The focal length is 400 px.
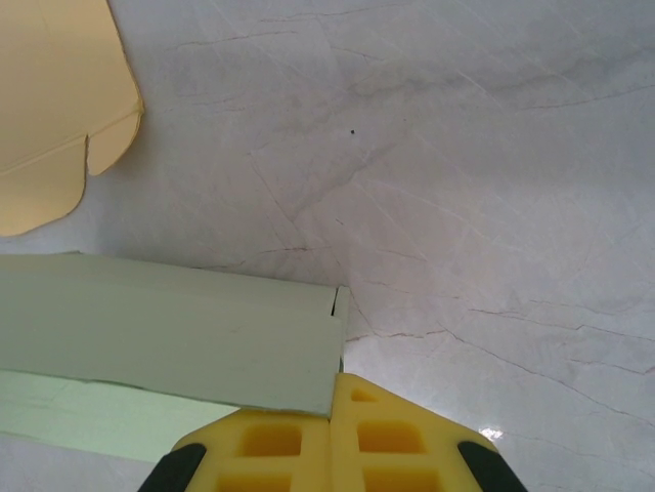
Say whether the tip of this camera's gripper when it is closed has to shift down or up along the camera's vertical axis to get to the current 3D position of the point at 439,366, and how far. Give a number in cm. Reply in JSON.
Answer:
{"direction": "down", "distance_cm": 2.5}

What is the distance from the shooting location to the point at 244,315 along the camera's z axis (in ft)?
0.369

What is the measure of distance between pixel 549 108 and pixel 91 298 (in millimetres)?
199

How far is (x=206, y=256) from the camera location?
8.76 inches

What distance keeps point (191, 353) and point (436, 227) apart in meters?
0.139

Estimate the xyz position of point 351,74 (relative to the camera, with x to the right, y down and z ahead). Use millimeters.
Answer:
(14, -86, 198)

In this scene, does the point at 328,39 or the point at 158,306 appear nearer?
the point at 158,306

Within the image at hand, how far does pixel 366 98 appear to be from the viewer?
19.8 cm

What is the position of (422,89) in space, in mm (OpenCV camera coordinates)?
(48, -76, 192)

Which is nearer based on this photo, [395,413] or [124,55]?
[395,413]

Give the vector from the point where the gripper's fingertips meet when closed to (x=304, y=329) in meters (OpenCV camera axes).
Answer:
(-0.006, -0.013, 0.014)

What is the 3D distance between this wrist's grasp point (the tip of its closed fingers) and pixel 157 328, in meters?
0.047

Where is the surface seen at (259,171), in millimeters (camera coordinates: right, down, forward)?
(-33, -40, 212)

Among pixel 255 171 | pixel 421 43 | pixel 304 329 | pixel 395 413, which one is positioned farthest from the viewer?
pixel 255 171

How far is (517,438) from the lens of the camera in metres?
0.197

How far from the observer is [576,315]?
0.187 m

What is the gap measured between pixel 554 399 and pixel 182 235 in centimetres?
20.9

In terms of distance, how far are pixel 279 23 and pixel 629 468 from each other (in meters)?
0.275

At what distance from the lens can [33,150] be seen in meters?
0.238

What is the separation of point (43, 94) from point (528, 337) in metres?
0.298

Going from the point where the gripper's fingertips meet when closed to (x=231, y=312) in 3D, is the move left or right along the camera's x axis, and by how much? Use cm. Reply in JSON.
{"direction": "left", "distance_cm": 2.7}

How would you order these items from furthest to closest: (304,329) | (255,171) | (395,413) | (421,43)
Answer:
(255,171) → (421,43) → (304,329) → (395,413)

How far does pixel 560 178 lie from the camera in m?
0.184

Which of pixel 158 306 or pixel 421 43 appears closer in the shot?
pixel 158 306

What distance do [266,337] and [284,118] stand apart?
0.454 feet

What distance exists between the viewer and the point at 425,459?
0.059m

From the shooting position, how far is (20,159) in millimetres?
240
